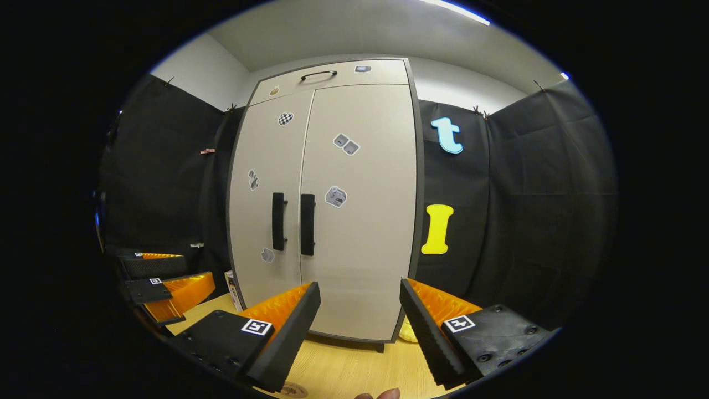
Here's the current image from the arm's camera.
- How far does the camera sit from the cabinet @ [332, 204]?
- About 14.7 inches
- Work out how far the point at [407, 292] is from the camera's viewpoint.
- About 4.6 inches
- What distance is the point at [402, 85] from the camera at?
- About 13.5 inches
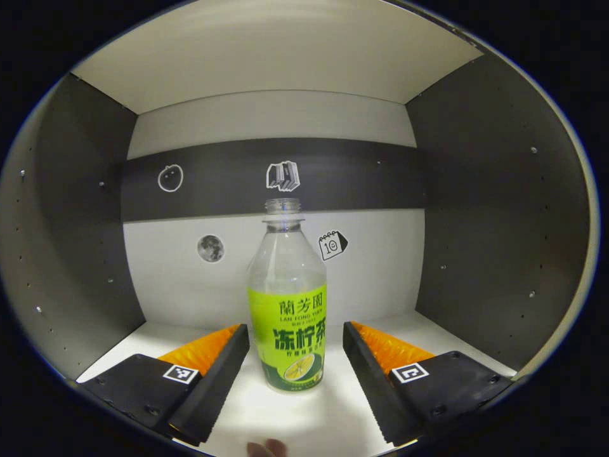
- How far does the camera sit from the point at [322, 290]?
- About 5.5 inches
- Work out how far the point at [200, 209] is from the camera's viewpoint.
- About 10.0 inches
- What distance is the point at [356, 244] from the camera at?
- About 11.2 inches
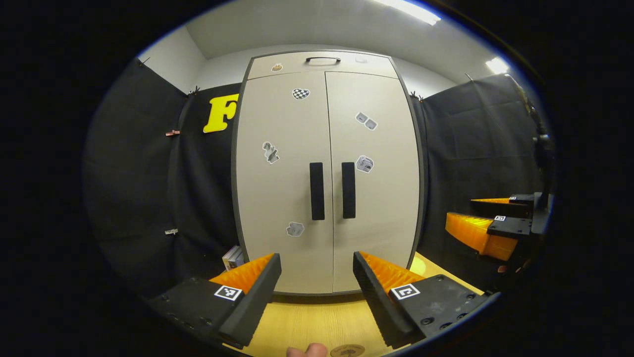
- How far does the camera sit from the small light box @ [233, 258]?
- About 17.4 inches
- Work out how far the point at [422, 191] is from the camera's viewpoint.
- About 15.5 inches
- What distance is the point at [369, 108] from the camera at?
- About 15.1 inches
